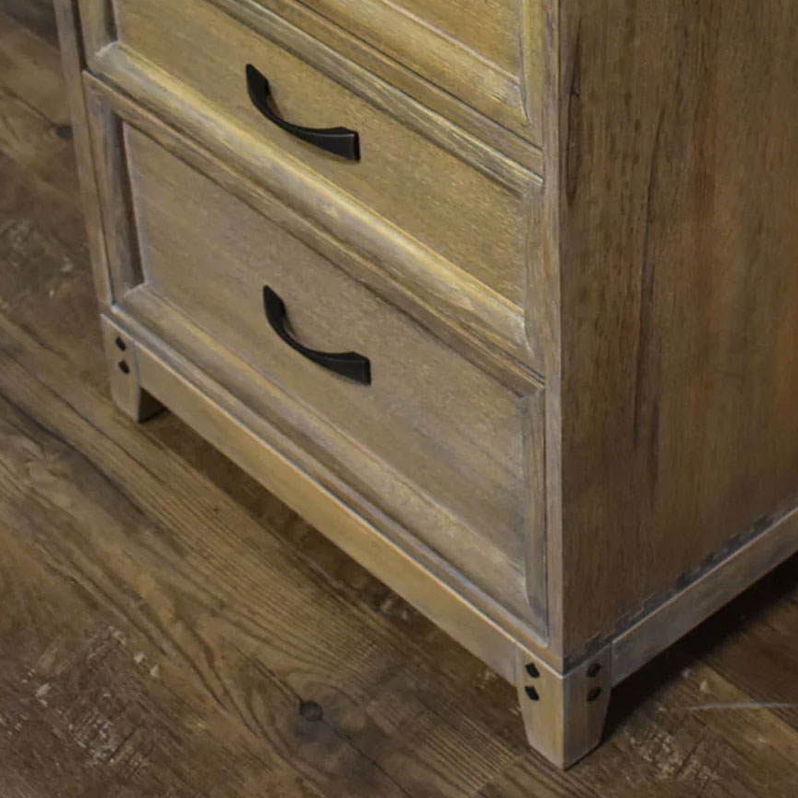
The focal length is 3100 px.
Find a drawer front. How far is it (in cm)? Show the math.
Position in the image: (329, 416)
Edge pixels: (97, 109), (540, 569)
Apparent size = sqrt((540 - 97)^2 + (569 - 109)^2) = 639 px
Real size ≈ 45.3 cm
Distance = focal length * real size / apparent size = 3100 * 45.3 / 639 = 219.8 cm
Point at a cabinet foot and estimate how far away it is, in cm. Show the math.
Position in the image: (564, 705)
Edge pixels: (556, 764), (569, 668)
Apparent size = sqrt((569 - 556)^2 + (764 - 668)^2) = 97 px
Real size ≈ 6.7 cm
Distance = focal length * real size / apparent size = 3100 * 6.7 / 97 = 214.1 cm
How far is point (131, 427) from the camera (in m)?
2.476
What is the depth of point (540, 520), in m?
2.056
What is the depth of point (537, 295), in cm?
195.1
